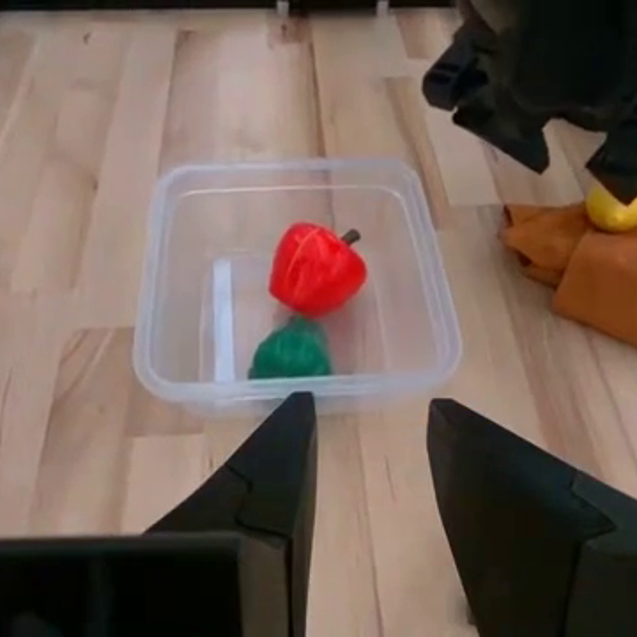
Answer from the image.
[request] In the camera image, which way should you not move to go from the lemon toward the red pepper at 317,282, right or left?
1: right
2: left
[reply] 1: right
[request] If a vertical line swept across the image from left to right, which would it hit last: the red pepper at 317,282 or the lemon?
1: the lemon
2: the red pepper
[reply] 1: the lemon
